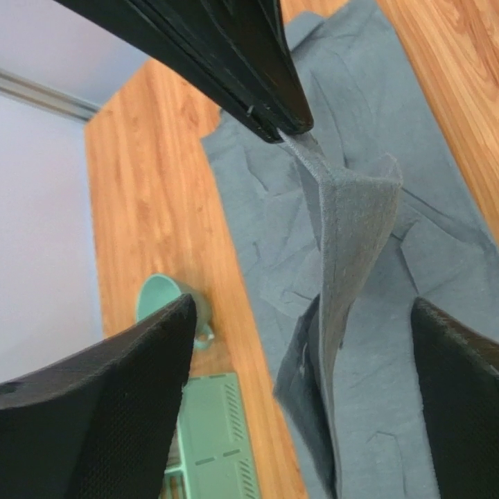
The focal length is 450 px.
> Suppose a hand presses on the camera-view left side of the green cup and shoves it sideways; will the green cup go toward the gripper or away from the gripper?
toward the gripper
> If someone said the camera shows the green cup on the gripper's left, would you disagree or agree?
agree
